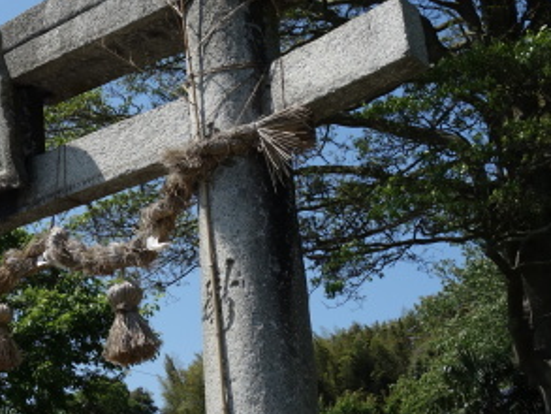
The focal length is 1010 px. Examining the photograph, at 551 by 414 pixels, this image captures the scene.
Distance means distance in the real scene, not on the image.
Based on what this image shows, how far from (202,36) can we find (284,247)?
1.00 m

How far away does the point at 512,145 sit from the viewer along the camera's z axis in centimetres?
1072

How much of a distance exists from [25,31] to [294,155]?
187 cm

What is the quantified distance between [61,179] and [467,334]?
15437mm

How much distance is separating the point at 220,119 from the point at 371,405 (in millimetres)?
20535

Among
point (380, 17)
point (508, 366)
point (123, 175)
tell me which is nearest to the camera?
point (380, 17)

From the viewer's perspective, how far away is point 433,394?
18.9 m

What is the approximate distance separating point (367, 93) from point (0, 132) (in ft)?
6.49

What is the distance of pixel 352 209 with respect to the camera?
11.8m

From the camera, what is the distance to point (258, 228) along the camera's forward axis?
398 cm

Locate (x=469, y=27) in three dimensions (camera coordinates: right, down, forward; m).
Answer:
(2.43, -2.28, 13.03)

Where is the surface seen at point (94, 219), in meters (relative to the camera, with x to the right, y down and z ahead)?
(-2.09, 0.14, 11.53)

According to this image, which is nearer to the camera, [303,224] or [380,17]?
[380,17]

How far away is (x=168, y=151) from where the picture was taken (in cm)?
413

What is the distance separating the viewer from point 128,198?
38.3 ft

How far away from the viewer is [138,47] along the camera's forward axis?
4799 millimetres

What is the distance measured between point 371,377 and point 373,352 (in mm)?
719

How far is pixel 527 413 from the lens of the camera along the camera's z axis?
18.4 metres

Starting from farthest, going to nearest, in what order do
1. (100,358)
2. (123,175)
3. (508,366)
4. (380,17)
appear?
(508,366), (100,358), (123,175), (380,17)

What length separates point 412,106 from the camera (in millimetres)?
10732

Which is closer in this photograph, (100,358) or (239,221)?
(239,221)

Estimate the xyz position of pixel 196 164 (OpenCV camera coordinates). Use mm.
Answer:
(-318, -170, 4026)
